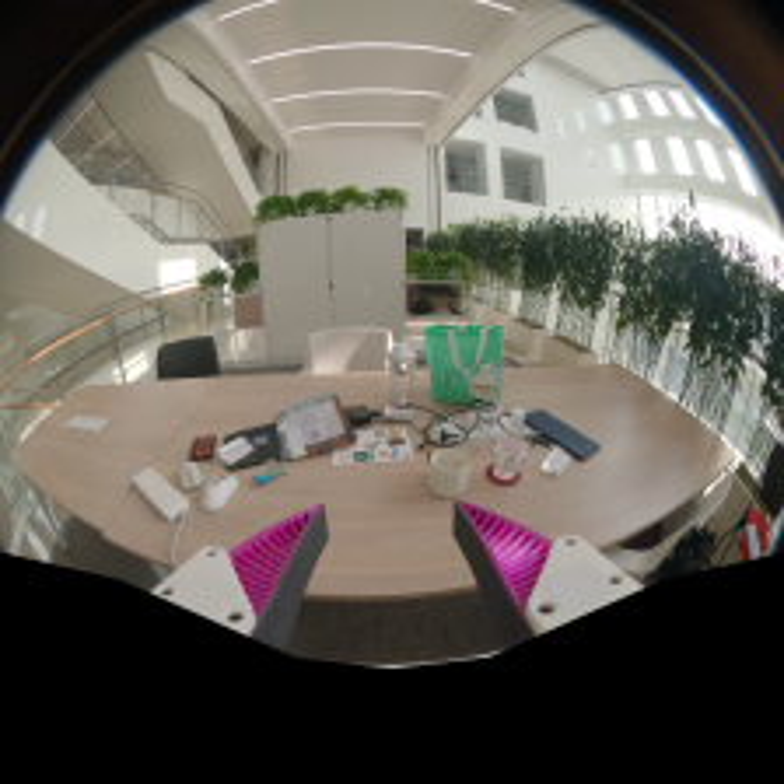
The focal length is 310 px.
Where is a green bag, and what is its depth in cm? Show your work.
Position in the image: (463, 362)
Opposite edges: (428, 364), (502, 364)
Apparent span = 502 - 428 = 74 px
Real span ~ 24.0 cm
Depth = focal length * real span / apparent span = 310 * 24.0 / 74 = 100.5 cm
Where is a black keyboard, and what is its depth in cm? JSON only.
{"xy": [579, 446], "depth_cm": 74.4}
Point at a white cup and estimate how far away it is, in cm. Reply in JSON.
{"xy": [446, 474], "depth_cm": 59.9}
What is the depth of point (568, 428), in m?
0.834
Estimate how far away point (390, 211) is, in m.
2.765
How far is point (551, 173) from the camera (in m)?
4.917
